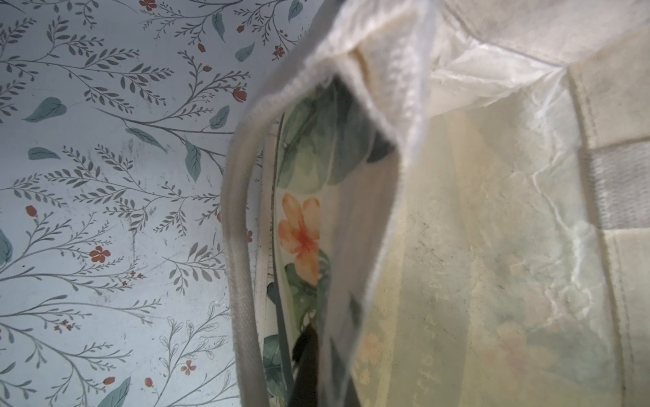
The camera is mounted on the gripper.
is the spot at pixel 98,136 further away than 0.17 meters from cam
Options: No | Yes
Yes

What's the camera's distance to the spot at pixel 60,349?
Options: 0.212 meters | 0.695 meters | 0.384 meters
0.212 meters

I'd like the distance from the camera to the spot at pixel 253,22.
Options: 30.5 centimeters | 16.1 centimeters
30.5 centimeters

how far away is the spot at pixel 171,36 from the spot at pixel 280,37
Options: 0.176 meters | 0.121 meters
0.121 meters

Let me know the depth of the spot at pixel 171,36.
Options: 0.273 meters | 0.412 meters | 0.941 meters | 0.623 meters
0.273 meters

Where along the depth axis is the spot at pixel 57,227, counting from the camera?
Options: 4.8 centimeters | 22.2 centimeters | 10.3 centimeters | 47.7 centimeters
22.2 centimeters

